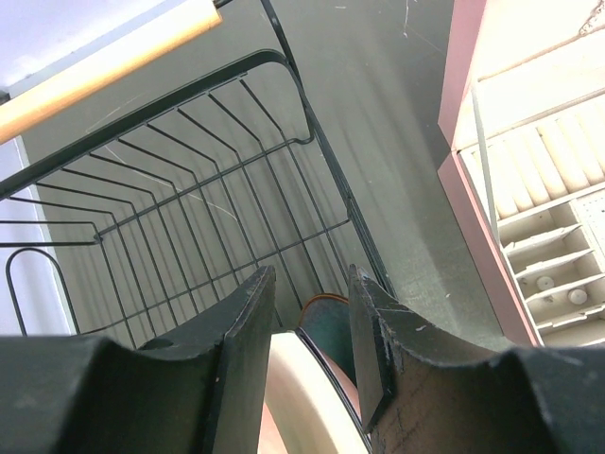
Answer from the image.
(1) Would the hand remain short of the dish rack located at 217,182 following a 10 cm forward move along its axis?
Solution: yes
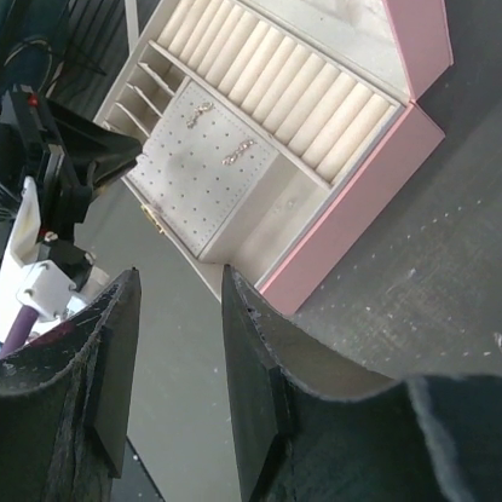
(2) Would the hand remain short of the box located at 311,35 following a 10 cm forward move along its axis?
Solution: yes
